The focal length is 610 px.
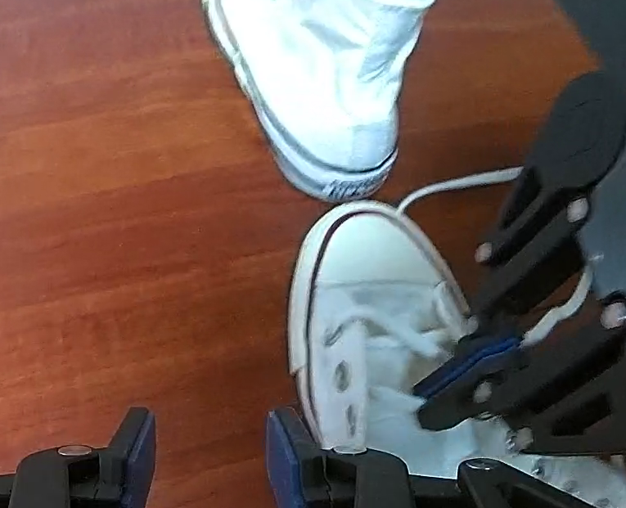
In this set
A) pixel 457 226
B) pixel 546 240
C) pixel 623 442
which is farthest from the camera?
pixel 457 226

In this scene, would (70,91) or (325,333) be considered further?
(70,91)

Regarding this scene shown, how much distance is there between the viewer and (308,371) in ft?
0.826

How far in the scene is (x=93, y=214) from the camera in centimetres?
30.9

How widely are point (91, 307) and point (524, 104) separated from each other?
12.15 inches

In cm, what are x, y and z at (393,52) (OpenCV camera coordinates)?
(3.8, -8.9, 26.5)

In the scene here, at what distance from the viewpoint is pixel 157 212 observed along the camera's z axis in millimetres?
315

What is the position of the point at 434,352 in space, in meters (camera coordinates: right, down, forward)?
(0.051, 0.040, 0.249)

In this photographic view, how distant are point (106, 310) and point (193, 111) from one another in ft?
0.443

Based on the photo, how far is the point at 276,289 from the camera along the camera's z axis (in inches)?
11.91

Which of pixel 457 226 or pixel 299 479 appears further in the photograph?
pixel 457 226

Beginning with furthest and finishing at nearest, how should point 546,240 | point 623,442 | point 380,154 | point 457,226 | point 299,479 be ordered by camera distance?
1. point 457,226
2. point 380,154
3. point 546,240
4. point 623,442
5. point 299,479

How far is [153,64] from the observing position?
1.213 ft

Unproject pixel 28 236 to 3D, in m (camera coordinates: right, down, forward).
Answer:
(-0.147, -0.010, 0.297)

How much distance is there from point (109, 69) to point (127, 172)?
0.283 ft

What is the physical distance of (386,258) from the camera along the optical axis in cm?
27.3

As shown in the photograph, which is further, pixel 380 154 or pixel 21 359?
pixel 380 154

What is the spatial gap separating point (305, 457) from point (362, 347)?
4.92 inches

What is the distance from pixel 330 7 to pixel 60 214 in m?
0.174

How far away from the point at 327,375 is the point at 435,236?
126mm

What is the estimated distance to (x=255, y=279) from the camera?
304mm

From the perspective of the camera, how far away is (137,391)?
266 millimetres

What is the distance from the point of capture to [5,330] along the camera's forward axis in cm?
27.0
